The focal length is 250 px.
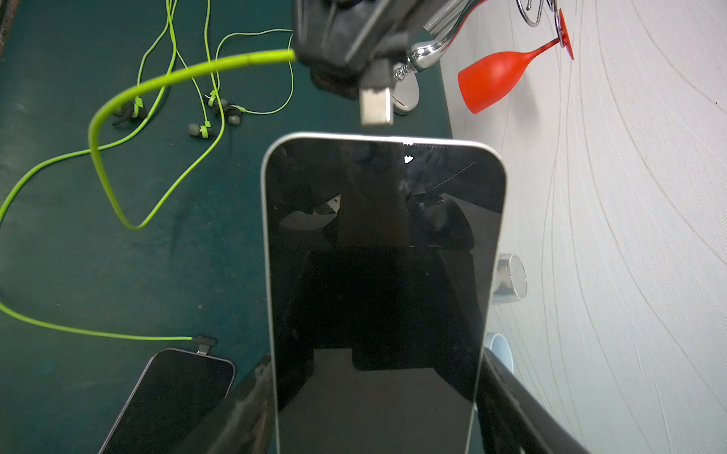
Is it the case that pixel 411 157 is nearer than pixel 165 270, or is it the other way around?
pixel 411 157

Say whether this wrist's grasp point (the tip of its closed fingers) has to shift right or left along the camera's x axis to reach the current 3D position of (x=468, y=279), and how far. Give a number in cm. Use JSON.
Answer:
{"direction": "right", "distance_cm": 3.2}

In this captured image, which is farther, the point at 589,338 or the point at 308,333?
the point at 589,338

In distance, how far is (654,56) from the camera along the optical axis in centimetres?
41.7

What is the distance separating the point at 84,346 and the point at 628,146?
2.454ft

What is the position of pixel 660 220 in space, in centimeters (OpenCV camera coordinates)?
(46.4, -0.3, 40.4)

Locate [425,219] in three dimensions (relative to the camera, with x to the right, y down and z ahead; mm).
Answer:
(17, -1, 80)

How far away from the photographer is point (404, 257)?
8.1 centimetres

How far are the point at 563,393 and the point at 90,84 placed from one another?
820mm

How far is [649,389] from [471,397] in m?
0.56

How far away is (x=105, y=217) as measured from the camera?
22.5cm

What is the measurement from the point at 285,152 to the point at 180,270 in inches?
9.90

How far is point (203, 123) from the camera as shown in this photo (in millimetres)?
302

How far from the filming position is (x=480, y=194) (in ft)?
0.26

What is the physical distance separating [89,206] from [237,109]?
181 mm

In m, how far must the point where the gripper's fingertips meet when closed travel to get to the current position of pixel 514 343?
0.61

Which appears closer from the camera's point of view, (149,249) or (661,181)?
(149,249)

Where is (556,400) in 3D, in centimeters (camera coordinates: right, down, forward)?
(37.4, 33.3, 51.0)

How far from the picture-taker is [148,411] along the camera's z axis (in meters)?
0.21

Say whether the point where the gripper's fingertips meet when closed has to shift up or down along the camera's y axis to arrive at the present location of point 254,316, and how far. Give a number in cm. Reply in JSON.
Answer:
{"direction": "down", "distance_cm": 5.0}

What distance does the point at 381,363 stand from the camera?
0.09 metres

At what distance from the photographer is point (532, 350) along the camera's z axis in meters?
0.55

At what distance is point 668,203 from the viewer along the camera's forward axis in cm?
39.8

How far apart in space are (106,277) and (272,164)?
0.25 meters

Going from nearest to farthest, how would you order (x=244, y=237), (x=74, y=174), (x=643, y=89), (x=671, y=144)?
(x=74, y=174), (x=244, y=237), (x=671, y=144), (x=643, y=89)

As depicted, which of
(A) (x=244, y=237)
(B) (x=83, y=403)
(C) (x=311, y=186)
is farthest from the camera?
(A) (x=244, y=237)

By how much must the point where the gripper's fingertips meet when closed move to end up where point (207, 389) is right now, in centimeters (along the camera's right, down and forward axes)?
(-15.7, 9.9, 15.0)
